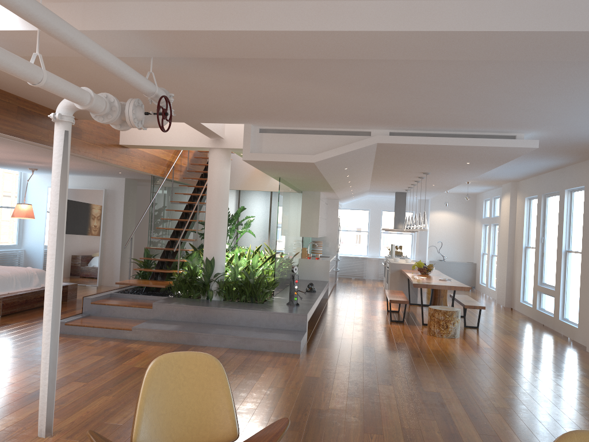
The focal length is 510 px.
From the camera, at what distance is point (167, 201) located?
9870 mm

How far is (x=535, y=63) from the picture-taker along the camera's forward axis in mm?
3536

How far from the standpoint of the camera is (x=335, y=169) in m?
7.24

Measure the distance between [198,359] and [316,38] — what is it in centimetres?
202

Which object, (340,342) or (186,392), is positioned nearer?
(186,392)

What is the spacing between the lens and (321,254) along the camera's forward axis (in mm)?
12705

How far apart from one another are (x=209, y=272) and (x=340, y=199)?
6.84m

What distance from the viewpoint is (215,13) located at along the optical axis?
302 centimetres

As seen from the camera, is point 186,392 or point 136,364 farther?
point 136,364

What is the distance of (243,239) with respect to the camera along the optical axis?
38.7 ft

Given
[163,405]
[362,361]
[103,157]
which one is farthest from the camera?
[103,157]

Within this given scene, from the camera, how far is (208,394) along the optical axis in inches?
111

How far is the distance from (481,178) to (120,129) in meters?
8.62

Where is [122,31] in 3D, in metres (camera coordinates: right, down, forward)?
(-1.05, -1.16, 3.12)

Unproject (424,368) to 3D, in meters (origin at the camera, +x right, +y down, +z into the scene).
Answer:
(1.43, 1.63, 5.64)

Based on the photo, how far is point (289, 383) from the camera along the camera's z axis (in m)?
4.86

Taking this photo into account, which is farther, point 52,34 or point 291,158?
point 291,158

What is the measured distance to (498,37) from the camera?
2.90m

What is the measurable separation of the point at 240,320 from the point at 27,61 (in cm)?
457

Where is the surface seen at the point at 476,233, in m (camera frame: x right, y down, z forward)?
(5.23, 0.37, 14.66)

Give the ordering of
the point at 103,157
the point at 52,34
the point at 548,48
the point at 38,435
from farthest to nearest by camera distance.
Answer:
the point at 103,157 > the point at 38,435 > the point at 548,48 > the point at 52,34

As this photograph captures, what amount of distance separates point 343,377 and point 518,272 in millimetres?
6884

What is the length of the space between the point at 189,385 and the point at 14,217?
6869 millimetres
